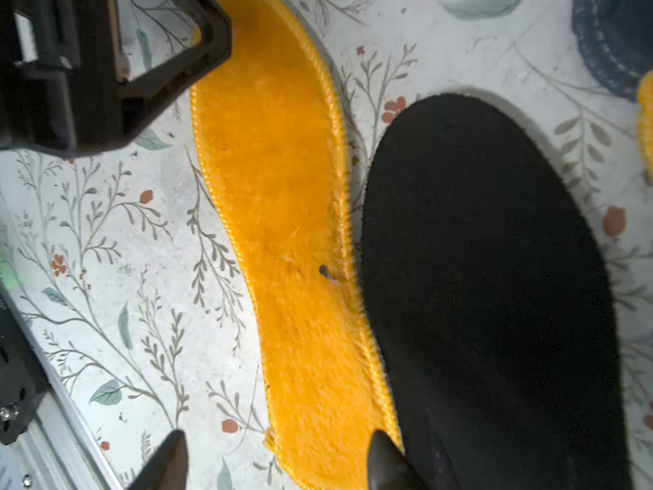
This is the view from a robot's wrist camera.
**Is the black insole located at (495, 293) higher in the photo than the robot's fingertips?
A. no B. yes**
B.

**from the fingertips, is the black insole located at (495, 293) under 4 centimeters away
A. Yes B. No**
B.

